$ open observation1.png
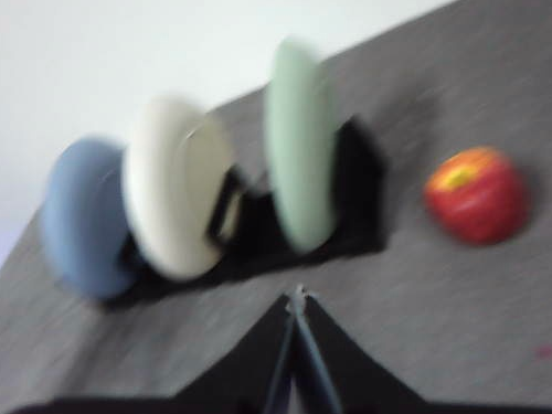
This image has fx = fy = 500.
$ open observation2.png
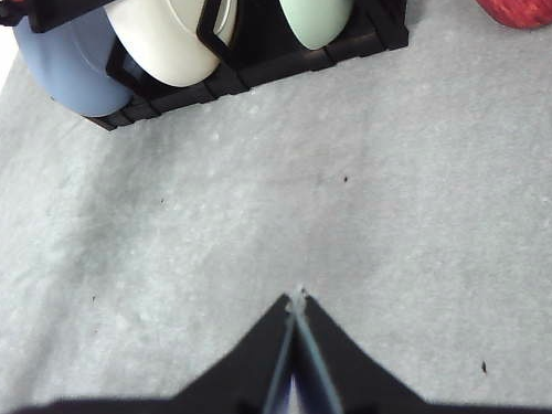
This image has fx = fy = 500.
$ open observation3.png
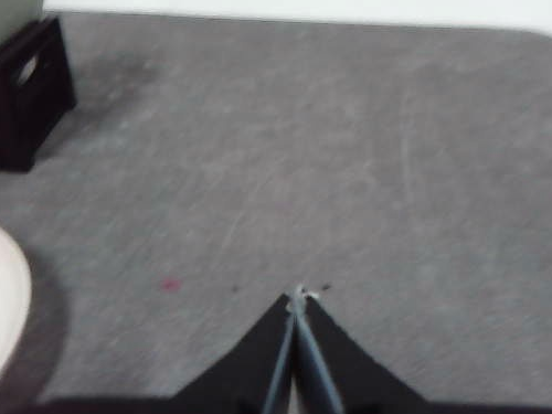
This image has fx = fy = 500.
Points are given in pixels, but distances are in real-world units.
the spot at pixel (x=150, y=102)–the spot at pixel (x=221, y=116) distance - 7.4 centimetres
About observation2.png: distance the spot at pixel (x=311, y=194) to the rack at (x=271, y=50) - 16.1 centimetres
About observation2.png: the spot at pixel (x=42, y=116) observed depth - 79.3 centimetres
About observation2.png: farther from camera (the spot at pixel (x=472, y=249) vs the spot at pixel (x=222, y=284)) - the spot at pixel (x=222, y=284)
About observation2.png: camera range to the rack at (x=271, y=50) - 47.1 centimetres
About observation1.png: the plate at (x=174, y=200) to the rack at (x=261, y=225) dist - 13.3 centimetres
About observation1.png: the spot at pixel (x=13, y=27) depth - 87.1 centimetres
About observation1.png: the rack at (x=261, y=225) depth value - 57.8 centimetres
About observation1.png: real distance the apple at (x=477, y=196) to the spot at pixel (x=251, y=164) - 39.4 centimetres
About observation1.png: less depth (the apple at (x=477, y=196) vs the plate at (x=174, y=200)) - the apple
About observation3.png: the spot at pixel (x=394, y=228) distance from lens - 33.3 centimetres
